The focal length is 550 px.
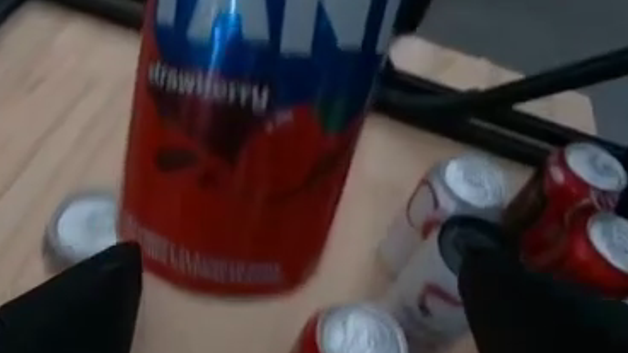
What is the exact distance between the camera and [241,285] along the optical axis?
156 millimetres

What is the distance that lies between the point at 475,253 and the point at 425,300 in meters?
0.262

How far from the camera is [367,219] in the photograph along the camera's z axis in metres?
0.546

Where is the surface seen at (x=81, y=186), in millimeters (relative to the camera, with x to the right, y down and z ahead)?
(-209, 9, 476)

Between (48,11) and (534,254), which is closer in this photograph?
(534,254)

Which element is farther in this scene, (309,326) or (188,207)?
(309,326)

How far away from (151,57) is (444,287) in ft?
0.831

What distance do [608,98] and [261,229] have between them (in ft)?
8.210

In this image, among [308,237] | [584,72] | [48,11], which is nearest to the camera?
[308,237]

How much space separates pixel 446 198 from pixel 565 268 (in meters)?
0.113

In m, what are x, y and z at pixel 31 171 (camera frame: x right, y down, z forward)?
(-0.253, -0.005, 0.470)

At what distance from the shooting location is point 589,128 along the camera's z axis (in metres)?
0.738

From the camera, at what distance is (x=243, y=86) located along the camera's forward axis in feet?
0.427

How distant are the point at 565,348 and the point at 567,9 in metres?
3.153

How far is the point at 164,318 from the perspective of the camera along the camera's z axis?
419mm

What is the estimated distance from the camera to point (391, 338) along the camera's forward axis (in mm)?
328

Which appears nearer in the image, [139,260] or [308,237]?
[139,260]

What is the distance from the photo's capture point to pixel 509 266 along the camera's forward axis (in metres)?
0.096

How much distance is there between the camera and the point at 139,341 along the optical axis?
40.1 centimetres

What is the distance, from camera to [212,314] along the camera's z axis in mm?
434

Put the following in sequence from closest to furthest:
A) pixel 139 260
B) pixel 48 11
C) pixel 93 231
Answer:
pixel 139 260 → pixel 93 231 → pixel 48 11

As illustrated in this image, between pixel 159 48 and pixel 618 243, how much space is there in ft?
1.340

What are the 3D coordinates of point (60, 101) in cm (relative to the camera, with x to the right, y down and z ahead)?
(-25.7, -7.6, 53.5)
